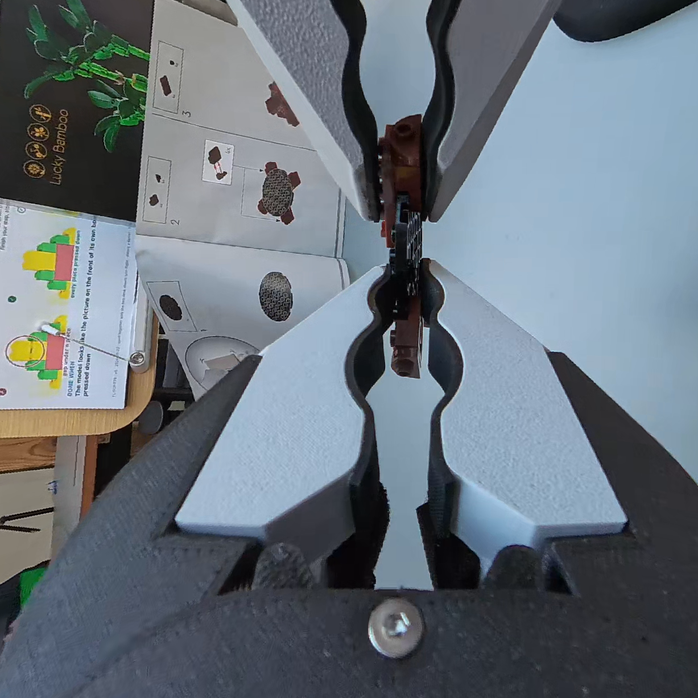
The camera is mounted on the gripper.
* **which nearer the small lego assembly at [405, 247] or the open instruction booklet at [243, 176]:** The small lego assembly
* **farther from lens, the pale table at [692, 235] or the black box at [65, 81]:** The black box
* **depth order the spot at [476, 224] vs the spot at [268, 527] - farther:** The spot at [476, 224]
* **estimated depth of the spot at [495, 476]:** 7.0 centimetres
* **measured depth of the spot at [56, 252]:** 48.5 centimetres
